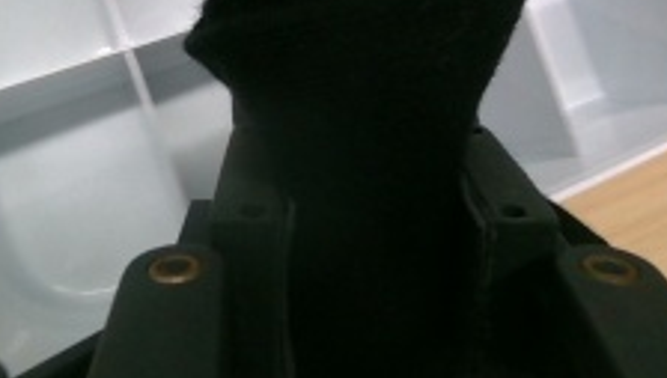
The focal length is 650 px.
farther from camera: the point at 415,233 or the point at 43,183?
point at 43,183

farther from camera: the point at 406,7 or the point at 87,13?
point at 87,13

farther from camera: the point at 591,72 or the black sock at 373,126?
point at 591,72

Using depth, how far is the black sock at 373,126 from the point at 43,183 in mm?
165

